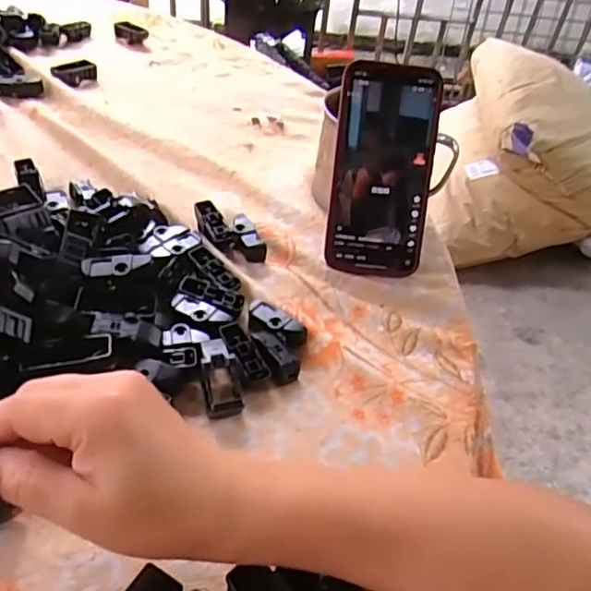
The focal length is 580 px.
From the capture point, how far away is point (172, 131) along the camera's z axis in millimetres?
573

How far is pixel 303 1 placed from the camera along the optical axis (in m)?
1.751

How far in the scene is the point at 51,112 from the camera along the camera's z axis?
22.57 inches

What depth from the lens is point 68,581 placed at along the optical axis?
288 millimetres

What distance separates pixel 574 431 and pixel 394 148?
3.335ft

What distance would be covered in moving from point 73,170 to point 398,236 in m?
0.292

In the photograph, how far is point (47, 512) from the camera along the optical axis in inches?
8.84

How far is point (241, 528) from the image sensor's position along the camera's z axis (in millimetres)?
245

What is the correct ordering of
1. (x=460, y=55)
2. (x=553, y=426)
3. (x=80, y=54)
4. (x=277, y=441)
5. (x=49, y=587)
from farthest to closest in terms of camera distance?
(x=460, y=55) > (x=553, y=426) > (x=80, y=54) > (x=277, y=441) > (x=49, y=587)

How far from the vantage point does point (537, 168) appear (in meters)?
1.277

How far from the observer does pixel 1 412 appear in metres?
0.239

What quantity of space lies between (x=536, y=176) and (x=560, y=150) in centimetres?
7.9

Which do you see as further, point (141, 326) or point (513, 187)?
point (513, 187)

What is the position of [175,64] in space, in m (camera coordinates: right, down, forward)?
(-0.140, -0.272, 0.682)

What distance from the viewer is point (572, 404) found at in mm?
1266

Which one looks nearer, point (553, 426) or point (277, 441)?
point (277, 441)

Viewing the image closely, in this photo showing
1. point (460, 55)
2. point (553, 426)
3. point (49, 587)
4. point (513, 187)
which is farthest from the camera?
point (460, 55)

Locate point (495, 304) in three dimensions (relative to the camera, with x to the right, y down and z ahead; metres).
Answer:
(0.488, 0.021, 1.416)

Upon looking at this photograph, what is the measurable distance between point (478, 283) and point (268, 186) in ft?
3.381

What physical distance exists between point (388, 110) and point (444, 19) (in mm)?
1580

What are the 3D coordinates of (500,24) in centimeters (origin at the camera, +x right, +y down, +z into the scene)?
(60.0, -79.4, 170.1)

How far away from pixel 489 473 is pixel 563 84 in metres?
1.107
